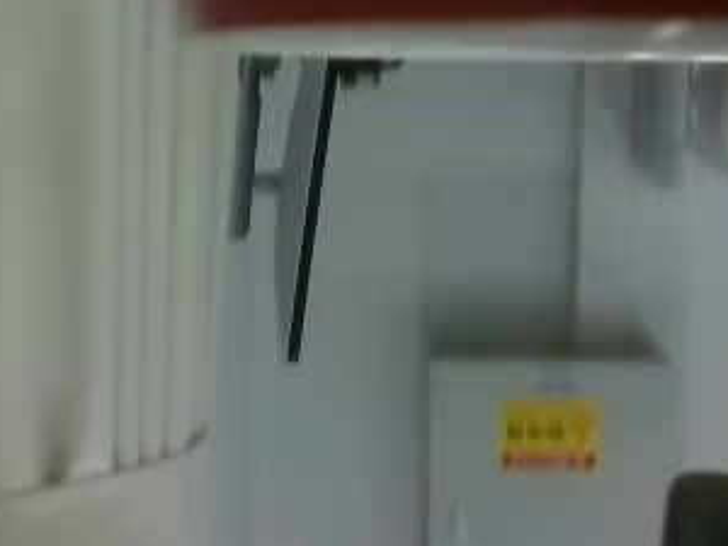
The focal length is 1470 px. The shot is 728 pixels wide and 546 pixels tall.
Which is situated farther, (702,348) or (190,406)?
(702,348)

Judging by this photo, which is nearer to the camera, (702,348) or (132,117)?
(132,117)

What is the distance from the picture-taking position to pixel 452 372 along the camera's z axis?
321.0 centimetres

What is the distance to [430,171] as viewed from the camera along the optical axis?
10.484 ft

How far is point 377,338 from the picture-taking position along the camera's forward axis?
3.258m

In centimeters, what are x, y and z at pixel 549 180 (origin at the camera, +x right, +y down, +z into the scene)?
(39.3, -19.8, 317.8)

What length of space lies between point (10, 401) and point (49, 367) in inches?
1.14

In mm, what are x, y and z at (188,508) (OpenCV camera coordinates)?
(-105, 140, 884)

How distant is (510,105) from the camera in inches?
124.50

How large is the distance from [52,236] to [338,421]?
99.47 inches

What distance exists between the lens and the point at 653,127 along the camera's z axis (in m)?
3.145

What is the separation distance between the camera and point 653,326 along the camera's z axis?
3.204m

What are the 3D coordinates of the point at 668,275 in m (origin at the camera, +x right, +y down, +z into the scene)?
(0.637, 0.002, 3.186)

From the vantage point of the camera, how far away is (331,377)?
129.12 inches

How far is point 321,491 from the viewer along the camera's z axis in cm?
332.1

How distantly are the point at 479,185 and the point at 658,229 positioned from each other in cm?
38.2

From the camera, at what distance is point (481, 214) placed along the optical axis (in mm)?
3200

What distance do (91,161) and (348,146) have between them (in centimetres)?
242.7

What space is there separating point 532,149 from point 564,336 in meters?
0.407

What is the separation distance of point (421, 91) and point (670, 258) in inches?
24.81
